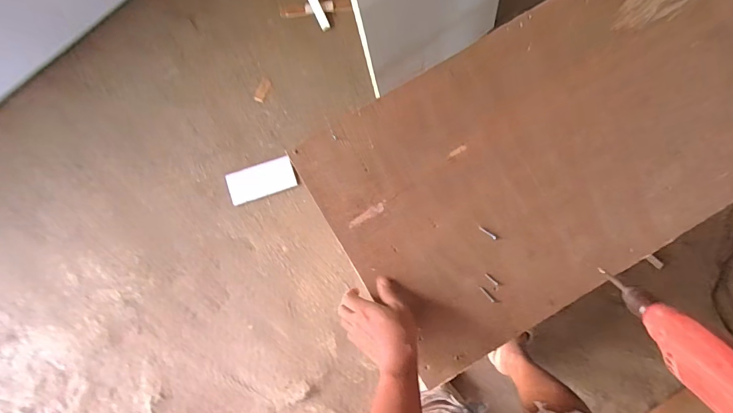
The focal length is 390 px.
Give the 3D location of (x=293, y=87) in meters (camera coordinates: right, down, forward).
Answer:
(-0.250, -0.408, 1.348)

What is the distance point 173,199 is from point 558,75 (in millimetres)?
1146

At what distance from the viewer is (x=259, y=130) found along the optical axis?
1.31 metres

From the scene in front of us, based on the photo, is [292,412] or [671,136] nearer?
[671,136]

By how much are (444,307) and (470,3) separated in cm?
89.0

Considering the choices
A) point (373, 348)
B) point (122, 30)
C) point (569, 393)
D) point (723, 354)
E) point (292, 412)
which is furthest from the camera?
point (122, 30)

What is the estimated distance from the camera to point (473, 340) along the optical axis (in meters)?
0.67

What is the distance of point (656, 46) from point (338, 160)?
0.61 metres

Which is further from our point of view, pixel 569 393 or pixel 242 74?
pixel 242 74

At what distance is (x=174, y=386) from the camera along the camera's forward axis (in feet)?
4.11

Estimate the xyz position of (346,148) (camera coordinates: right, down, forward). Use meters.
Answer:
(-0.035, -0.100, 0.679)

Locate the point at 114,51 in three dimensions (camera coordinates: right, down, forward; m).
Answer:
(-0.927, -0.569, 1.445)

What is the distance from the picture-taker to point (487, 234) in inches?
26.70

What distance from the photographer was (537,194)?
0.68m

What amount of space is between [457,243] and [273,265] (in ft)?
2.46

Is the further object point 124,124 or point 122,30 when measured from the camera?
point 122,30

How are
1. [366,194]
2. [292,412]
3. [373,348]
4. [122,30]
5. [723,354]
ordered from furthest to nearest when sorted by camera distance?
1. [122,30]
2. [292,412]
3. [366,194]
4. [373,348]
5. [723,354]

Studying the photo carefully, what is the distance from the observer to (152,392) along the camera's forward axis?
4.038 ft

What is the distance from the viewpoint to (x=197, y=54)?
1.35m

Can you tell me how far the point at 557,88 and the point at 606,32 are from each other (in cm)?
14.2

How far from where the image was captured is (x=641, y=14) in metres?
0.72

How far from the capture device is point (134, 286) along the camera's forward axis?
1.27 meters

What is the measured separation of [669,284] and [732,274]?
0.643 feet
